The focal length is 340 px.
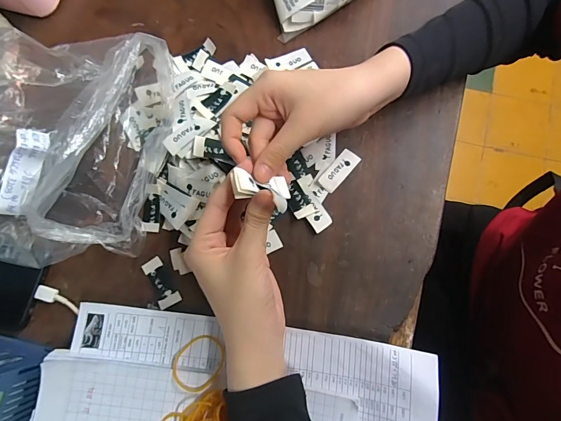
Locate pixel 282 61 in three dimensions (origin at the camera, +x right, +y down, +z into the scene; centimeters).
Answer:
(0.2, -15.9, 36.4)

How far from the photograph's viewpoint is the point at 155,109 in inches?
13.99

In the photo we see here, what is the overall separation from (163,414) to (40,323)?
0.15m

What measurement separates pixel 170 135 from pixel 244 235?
145 millimetres

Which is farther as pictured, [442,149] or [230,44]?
[230,44]

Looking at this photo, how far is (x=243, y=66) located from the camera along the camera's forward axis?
1.200 ft

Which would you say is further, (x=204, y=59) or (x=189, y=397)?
(x=204, y=59)

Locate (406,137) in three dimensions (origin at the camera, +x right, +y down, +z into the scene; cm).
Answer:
(12.7, -7.4, 33.9)

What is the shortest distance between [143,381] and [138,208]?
14.6cm

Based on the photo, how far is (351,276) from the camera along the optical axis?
1.046 ft

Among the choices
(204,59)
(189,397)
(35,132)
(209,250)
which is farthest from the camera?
(204,59)

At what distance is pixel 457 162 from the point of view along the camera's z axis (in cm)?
107.1

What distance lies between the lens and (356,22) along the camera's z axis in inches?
14.53

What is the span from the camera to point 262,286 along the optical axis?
9.64 inches

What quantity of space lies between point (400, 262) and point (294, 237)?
0.10 m

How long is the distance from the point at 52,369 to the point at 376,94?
0.33 m

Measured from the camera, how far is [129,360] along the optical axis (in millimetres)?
285

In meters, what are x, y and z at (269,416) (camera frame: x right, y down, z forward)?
(-0.007, 0.136, 0.227)

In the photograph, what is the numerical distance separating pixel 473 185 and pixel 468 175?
3.6 centimetres

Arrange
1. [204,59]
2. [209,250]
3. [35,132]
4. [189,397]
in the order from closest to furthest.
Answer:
[209,250]
[189,397]
[35,132]
[204,59]

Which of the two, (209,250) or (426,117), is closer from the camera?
(209,250)

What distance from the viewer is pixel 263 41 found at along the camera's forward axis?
0.37 m

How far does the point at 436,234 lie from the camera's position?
32.1 cm
